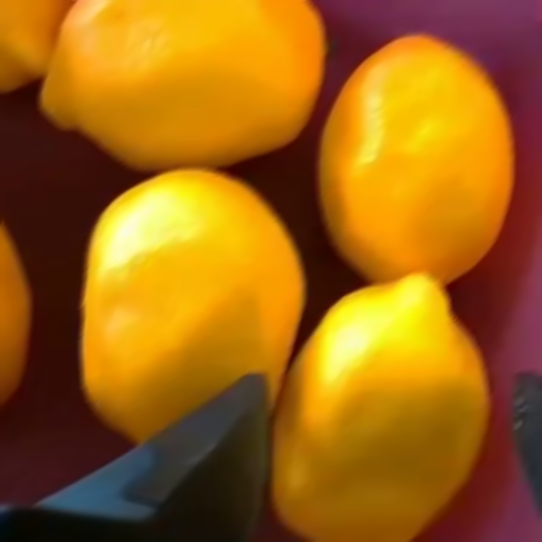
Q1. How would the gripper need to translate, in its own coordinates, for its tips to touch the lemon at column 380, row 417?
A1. left: 4 millimeters, down: 6 millimeters, forward: 1 millimeter

